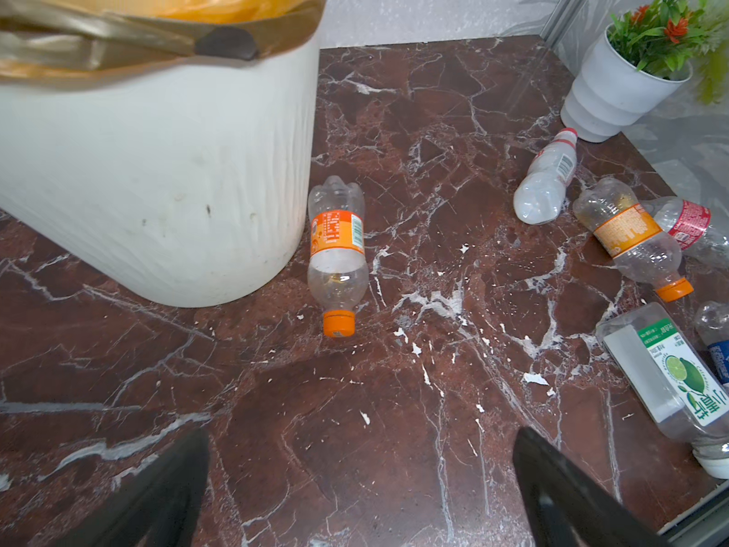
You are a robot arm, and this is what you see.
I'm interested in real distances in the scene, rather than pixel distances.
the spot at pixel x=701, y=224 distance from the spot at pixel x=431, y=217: 14 inches
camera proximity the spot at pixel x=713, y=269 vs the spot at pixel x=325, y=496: the spot at pixel x=325, y=496
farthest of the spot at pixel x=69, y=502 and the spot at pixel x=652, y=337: the spot at pixel x=652, y=337
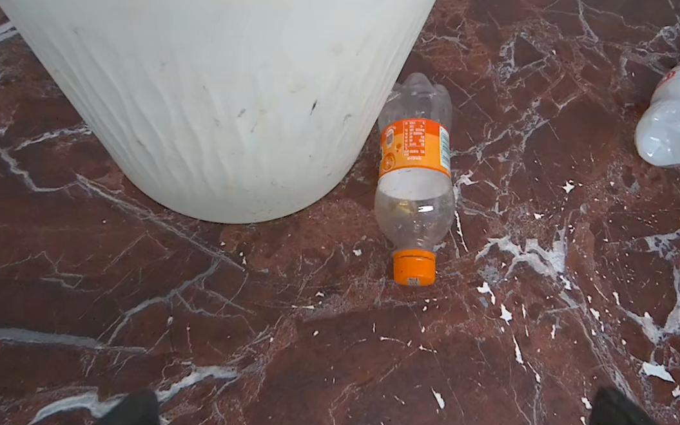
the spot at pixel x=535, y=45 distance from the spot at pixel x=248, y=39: 17 inches
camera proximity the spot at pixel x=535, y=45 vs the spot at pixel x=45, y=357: the spot at pixel x=45, y=357
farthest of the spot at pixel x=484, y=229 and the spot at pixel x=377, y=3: the spot at pixel x=484, y=229
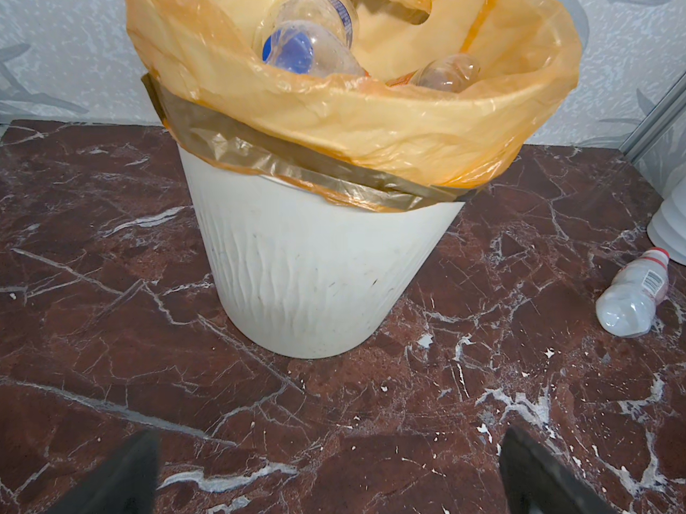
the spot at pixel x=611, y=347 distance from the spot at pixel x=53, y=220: 28 inches
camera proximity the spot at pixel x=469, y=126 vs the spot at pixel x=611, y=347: the spot at pixel x=469, y=126
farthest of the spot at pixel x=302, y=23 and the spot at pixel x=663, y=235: the spot at pixel x=663, y=235
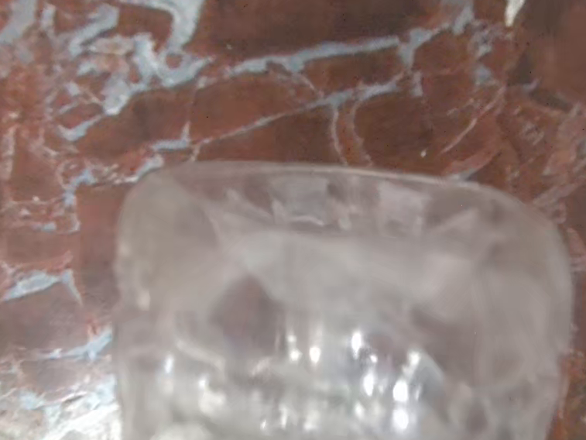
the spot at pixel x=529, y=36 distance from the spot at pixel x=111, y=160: 3 inches
